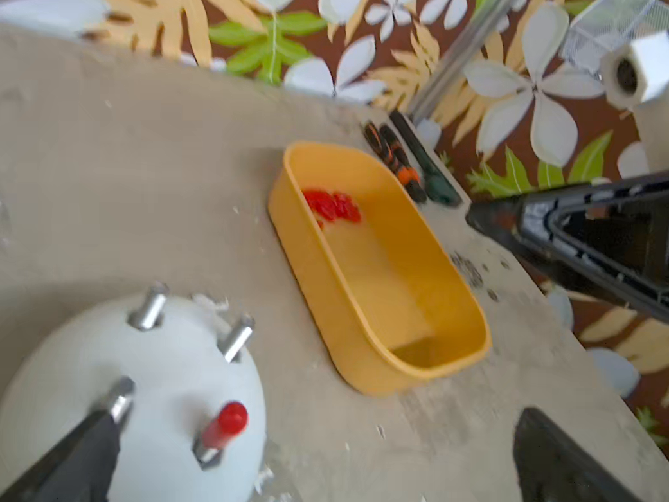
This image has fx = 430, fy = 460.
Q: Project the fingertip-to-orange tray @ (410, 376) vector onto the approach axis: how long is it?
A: About 16.7 centimeters.
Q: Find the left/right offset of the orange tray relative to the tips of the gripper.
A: Right 6.6 centimeters.
